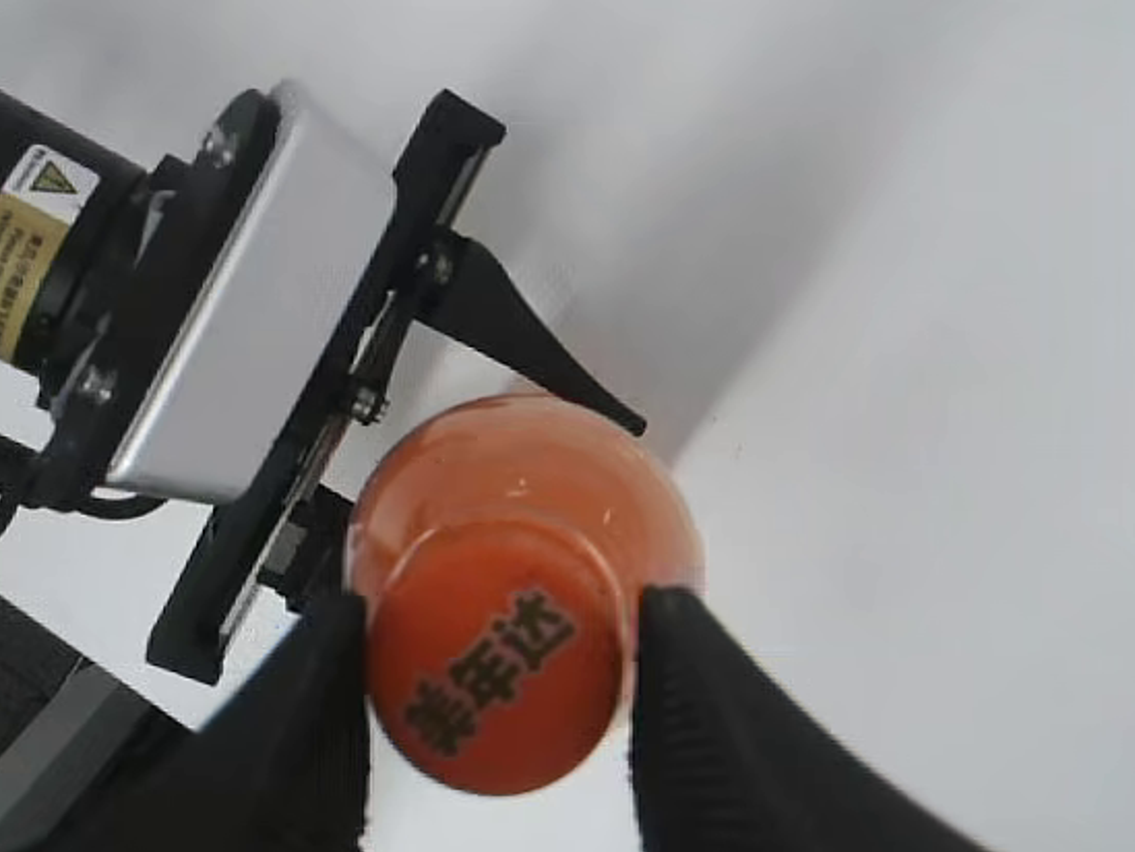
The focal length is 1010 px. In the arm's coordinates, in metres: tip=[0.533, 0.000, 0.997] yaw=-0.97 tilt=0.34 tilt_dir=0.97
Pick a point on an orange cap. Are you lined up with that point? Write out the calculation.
Orange cap: pixel (499, 650)
Spot straight below the gripper: (505, 671)
Offset right in the image ≈ 0.000 m
Offset up in the image ≈ 0.006 m
Image right, in the arm's axes = (cos(yaw), sin(yaw)) = (cos(-0.97), sin(-0.97)) = (0.565, -0.825)
Image up, in the arm's axes = (-sin(yaw), cos(yaw)) = (0.825, 0.565)
Move = offset right × image right + offset up × image up = 0.000 × (0.565, -0.825) + 0.006 × (0.825, 0.565) = (0.005, 0.003) m
Goal = tip + move = (0.533, 0.000) + (0.005, 0.003) = (0.538, 0.003) m
Length of the move = √(0.005² + 0.003²) = 0.006 m
Lined up (within 0.02 m)? 0.006 < 0.02, so yes
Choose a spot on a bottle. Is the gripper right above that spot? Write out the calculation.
Bottle: pixel (513, 528)
Spot straight below the gripper: (505, 671)
Offset right in the image ≈ 0.001 m
Offset up in the image ≈ 0.019 m
Image right, in the arm's axes = (cos(yaw), sin(yaw)) = (cos(-0.97), sin(-0.97)) = (0.565, -0.825)
Image up, in the arm's axes = (-sin(yaw), cos(yaw)) = (0.825, 0.565)
Move = offset right × image right + offset up × image up = 0.001 × (0.565, -0.825) + 0.019 × (0.825, 0.565) = (0.016, 0.010) m
Goal = tip + move = (0.533, 0.000) + (0.016, 0.010) = (0.549, 0.010) m
Length of the move = √(0.016² + 0.010²) = 0.019 m
Lined up (within 0.02 m)? 0.019 < 0.02, so yes
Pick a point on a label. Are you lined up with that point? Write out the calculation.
Label: pixel (36, 211)
Spot straight below the gripper: (505, 671)
Offset right in the image ≈ -0.110 m
Offset up in the image ≈ 0.067 m
Image right, in the arm's axes = (cos(yaw), sin(yaw)) = (cos(-0.97), sin(-0.97)) = (0.565, -0.825)
Image up, in the arm's axes = (-sin(yaw), cos(yaw)) = (0.825, 0.565)
Move = offset right × image right + offset up × image up = -0.110 × (0.565, -0.825) + 0.067 × (0.825, 0.565) = (-0.007, 0.129) m
Goal = tip + move = (0.533, 0.000) + (-0.007, 0.129) = (0.526, 0.129) m
Length of the move = √((-0.007)² + 0.129²) = 0.129 m
Lined up (within 0.02 m)? 0.129 ≥ 0.02, so no
